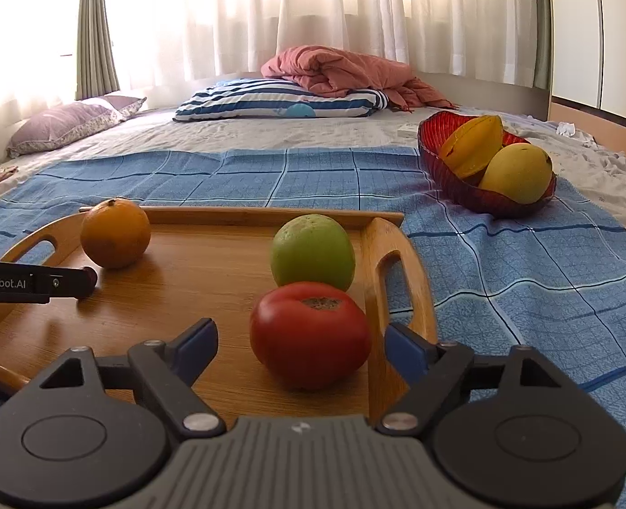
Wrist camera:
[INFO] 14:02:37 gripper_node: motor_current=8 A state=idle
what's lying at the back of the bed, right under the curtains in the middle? a crumpled pink blanket
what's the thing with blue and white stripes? It looks like a striped pillow.
Find the distance between the spot at (376, 64) and the camera. Estimated at 108.5 cm.
how far past the tomato at (310, 335) is the spot at (167, 141), depth-wise Around 63.3 cm, I think.
Relative to the camera, is the red bowl at (457, 179) farther off than the green fruit at (313, 253)? yes
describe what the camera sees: A gripper is facing a wooden tray of produce on a bed with a blue checked cover, with a red bowl of fruit off to the right and bedding and curtains behind.
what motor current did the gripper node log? The gripper node logged a motor current of 8 A.
